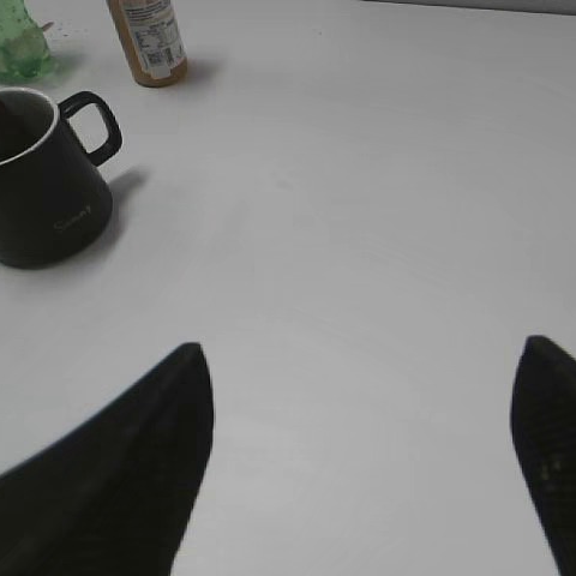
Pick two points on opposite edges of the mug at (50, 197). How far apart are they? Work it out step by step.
Actual span ≈ 10.5 cm
Edges: (47, 263), (56, 104)
Apparent span = √((56 − 47)² + (263 − 104)²) = 159 px
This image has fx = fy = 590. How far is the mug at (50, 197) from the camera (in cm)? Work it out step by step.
Depth = focal length × actual span ÷ apparent span = 590 × 10.5 ÷ 159 = 39.0 cm
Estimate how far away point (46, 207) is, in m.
0.373
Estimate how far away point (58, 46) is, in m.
0.589
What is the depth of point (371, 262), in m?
0.408
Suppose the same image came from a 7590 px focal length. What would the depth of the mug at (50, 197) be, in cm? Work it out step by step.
Depth = focal length × actual span ÷ apparent span = 7590 × 10.5 ÷ 159 = 501.2 cm
